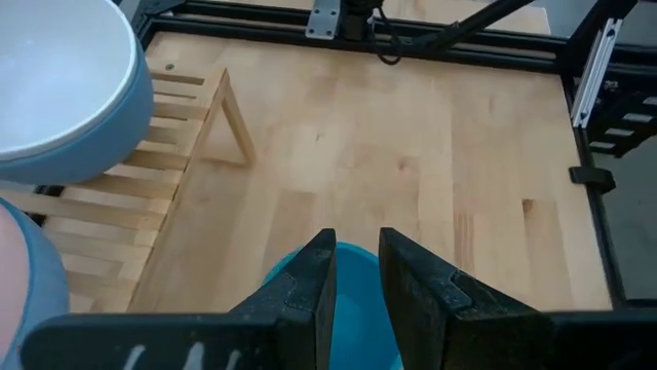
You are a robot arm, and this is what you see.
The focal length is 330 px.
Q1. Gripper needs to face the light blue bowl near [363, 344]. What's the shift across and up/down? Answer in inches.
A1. 1.0 in right, 8.9 in down

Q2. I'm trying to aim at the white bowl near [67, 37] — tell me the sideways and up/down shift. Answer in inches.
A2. 8.5 in left, 3.1 in up

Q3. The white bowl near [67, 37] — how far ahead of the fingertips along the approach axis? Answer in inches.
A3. approximately 7.2 in

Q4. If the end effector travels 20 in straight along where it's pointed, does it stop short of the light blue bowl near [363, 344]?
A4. no

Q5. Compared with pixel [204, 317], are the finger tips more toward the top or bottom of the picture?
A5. top

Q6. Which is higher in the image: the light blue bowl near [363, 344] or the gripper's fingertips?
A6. the gripper's fingertips

